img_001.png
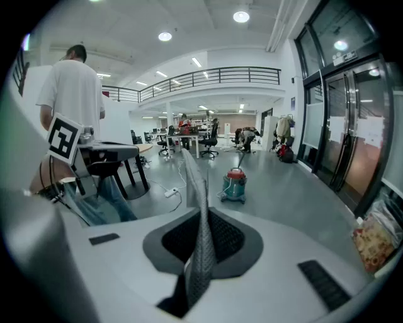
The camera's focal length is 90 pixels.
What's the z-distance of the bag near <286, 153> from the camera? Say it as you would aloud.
two hundred fifty-four centimetres
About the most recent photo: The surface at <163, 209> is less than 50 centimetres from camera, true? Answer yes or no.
no
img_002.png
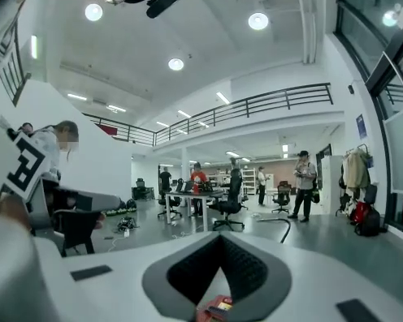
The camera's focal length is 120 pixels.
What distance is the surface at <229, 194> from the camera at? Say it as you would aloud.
two hundred twenty-one centimetres
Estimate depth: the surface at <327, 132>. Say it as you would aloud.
two hundred ninety-three centimetres
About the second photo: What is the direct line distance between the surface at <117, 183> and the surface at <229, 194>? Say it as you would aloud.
three hundred seventy-five centimetres
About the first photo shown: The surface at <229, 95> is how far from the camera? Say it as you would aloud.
three hundred eighty-one centimetres
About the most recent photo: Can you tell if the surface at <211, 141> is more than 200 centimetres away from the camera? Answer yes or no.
yes
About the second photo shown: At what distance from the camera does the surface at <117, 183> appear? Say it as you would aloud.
three hundred seventy-nine centimetres
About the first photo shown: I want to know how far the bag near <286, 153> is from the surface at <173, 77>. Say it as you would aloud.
six hundred twenty-four centimetres
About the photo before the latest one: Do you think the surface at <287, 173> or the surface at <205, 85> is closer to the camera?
the surface at <287, 173>
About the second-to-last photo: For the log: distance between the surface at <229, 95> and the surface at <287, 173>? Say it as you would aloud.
three hundred ninety-two centimetres
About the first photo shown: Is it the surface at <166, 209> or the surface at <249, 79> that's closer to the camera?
the surface at <166, 209>
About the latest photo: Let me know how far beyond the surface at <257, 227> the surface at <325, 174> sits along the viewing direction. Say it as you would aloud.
fifty-five centimetres
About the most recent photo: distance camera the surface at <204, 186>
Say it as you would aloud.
two hundred seventy-eight centimetres
